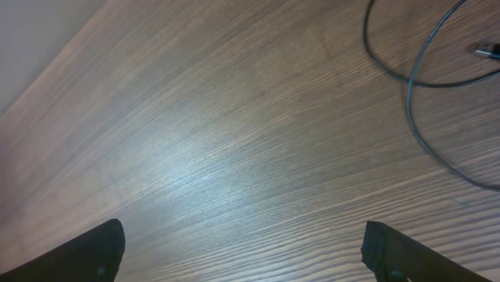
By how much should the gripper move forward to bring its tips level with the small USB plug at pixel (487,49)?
7.8 inches

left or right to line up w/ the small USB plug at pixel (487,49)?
right

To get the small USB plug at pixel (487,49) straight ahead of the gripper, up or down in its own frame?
up

